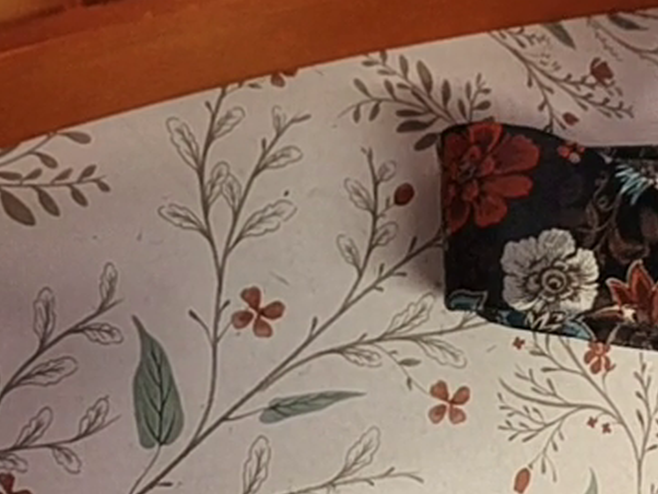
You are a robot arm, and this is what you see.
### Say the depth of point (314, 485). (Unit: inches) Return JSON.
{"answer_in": 6.6}

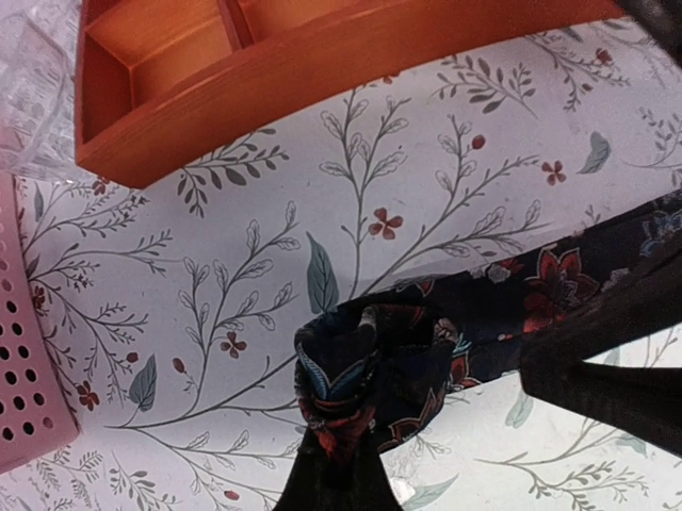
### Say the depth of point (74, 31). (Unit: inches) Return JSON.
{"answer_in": 6.1}

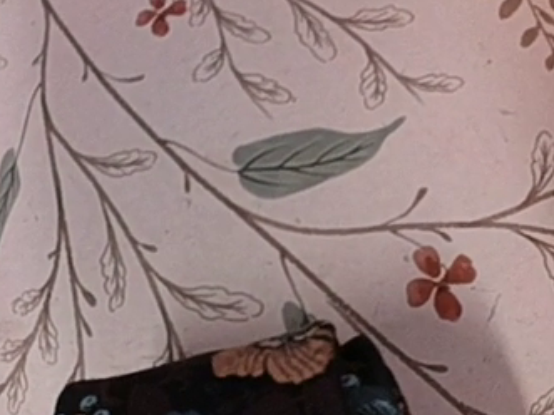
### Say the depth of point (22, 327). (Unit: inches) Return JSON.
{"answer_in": 4.4}

